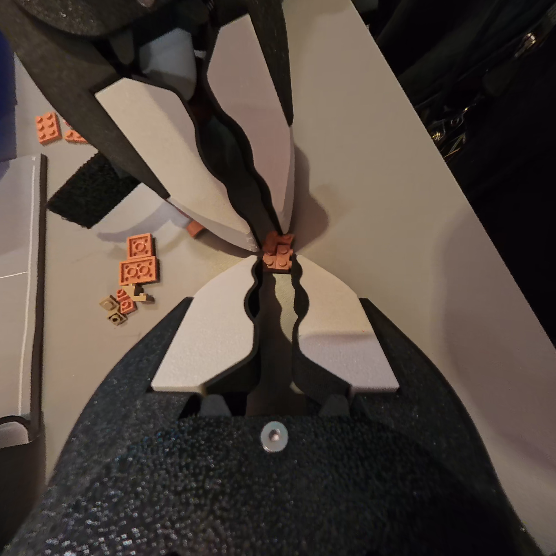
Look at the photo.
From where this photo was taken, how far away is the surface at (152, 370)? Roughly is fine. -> 0.07 m
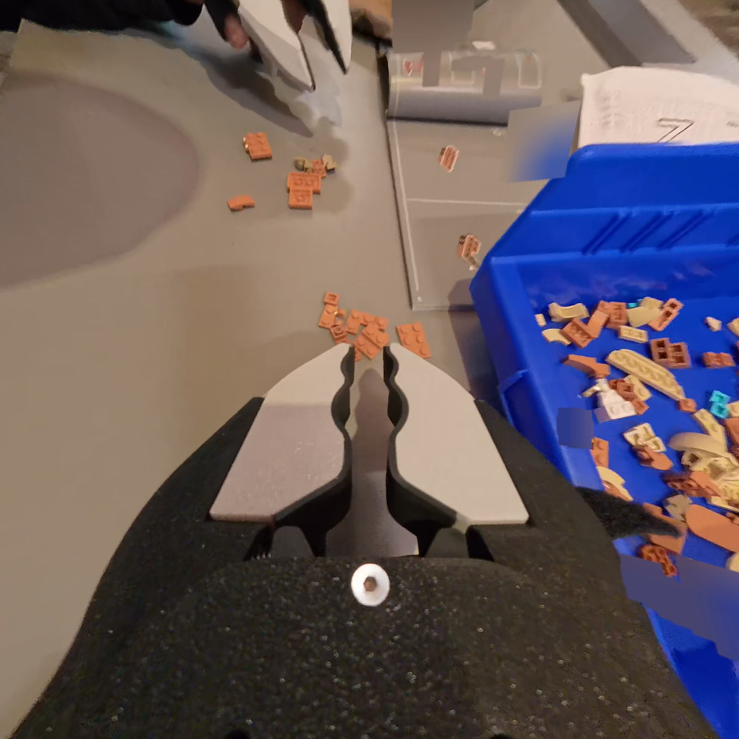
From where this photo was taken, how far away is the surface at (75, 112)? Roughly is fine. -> 0.24 m
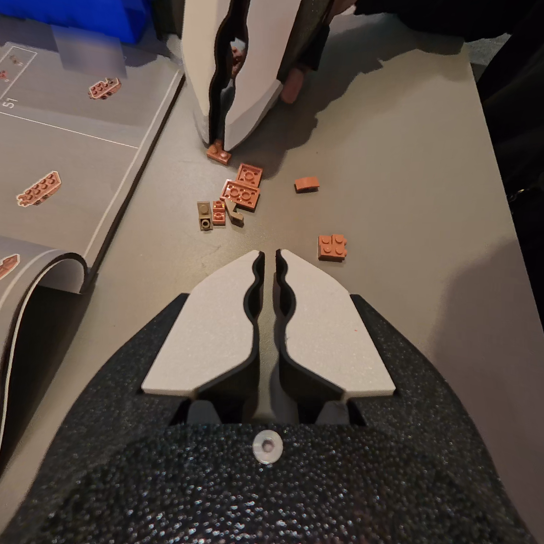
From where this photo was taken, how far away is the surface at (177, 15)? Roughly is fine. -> 0.15 m
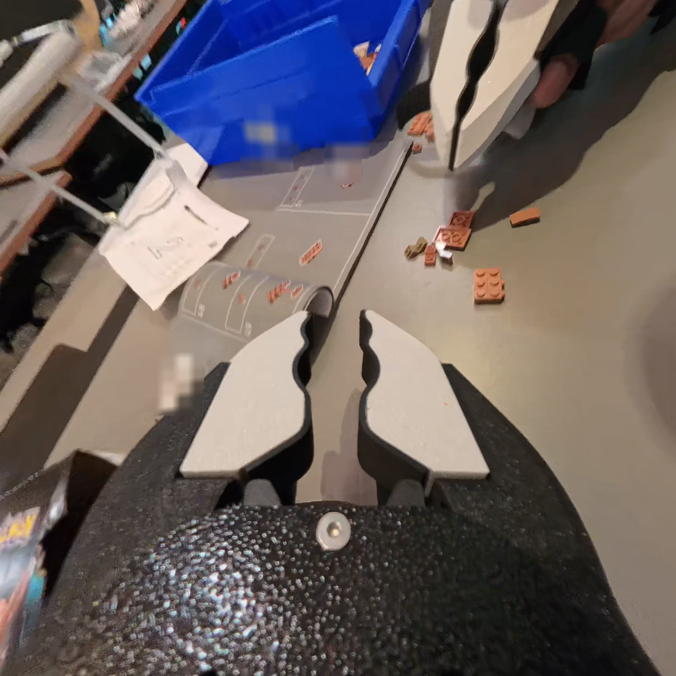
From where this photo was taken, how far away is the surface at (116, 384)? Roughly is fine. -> 0.30 m
